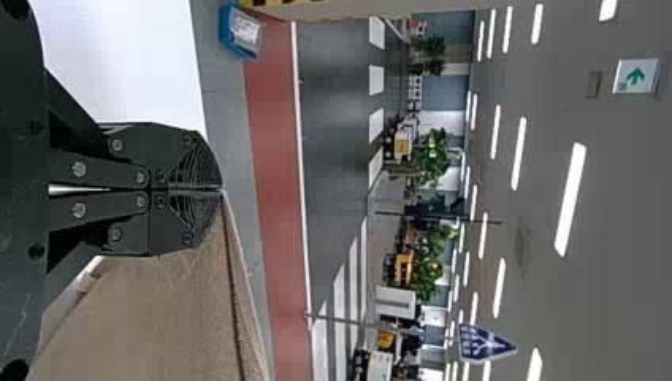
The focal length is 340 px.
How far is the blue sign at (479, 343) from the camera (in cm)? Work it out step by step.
Actual size ≈ 46.0 cm
Edges: (458, 343), (511, 343)
Size in the image = 511 - 458 = 53 px
Distance from the camera = focal length · actual size / size in the image = 340 · 46.0 / 53 = 295.1 cm
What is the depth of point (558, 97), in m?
4.263
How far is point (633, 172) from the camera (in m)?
2.607
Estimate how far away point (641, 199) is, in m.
2.486
